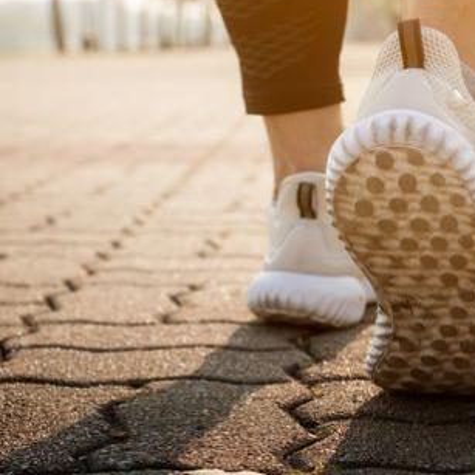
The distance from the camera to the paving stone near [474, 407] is 39.4in.
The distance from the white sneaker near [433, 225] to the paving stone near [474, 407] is 5.2in.
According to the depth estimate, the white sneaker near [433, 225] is 36.7in from the camera.
